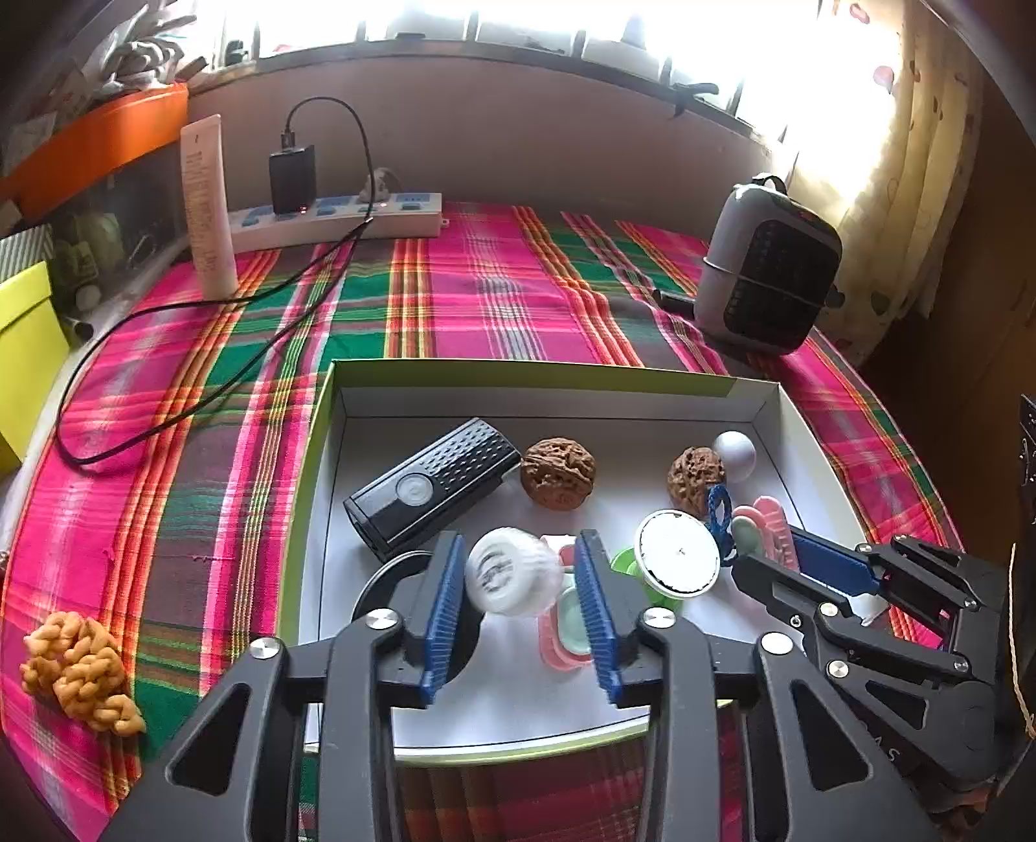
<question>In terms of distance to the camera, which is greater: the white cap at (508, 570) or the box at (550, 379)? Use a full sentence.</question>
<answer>Comparing the white cap at (508, 570) with the box at (550, 379), the object at greater depth is the box.</answer>
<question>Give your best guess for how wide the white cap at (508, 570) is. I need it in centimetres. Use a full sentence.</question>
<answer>To fit around the white cap at (508, 570), the fingers should spread 2.8 cm.</answer>
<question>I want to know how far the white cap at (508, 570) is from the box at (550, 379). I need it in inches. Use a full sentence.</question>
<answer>The box at (550, 379) lies at a distance from the white cap at (508, 570) of about 3.9 in.</answer>
